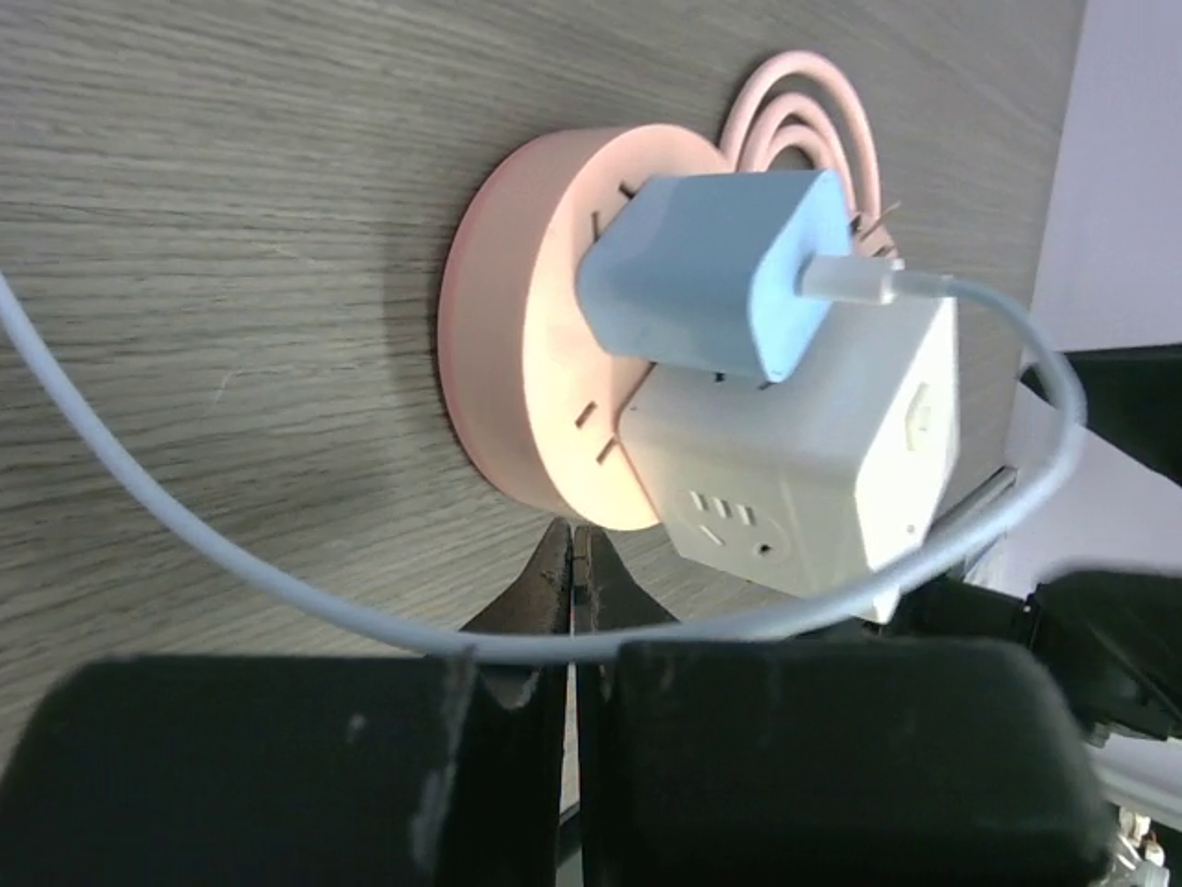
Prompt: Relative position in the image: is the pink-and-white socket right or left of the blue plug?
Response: left

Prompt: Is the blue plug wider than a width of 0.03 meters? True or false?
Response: true

